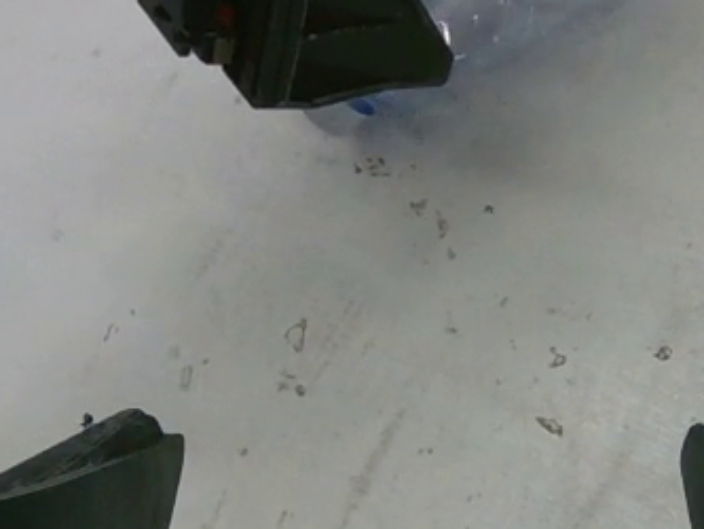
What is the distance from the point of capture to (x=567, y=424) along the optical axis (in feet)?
0.985

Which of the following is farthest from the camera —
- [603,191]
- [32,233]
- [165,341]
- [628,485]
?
[32,233]

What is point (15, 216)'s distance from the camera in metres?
0.538

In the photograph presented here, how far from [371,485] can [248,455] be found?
0.062m

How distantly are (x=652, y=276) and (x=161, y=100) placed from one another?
29.7 cm

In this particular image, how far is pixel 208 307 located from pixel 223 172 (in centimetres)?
7.1

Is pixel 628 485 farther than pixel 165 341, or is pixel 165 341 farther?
pixel 165 341

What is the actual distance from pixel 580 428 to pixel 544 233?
7.6cm

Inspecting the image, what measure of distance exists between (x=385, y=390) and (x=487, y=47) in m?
0.152

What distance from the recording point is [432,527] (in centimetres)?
31.3

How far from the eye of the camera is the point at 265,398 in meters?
0.380

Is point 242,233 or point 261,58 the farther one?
point 242,233

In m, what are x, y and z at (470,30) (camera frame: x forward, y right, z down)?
(0.396, 0.052, -0.100)

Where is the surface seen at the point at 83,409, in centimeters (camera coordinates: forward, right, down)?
(44.0, -12.4, 6.8)

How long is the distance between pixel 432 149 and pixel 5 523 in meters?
0.305

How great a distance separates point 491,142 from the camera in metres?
0.367

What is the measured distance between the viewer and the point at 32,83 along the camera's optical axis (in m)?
0.586

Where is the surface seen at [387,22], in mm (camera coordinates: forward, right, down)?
(312, 13, -80)

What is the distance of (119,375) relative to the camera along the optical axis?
1.429 feet

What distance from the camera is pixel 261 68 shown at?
0.928ft

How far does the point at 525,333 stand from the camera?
0.324 meters

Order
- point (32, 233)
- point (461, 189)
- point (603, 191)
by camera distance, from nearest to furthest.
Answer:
point (603, 191), point (461, 189), point (32, 233)

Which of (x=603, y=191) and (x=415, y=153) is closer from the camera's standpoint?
(x=603, y=191)
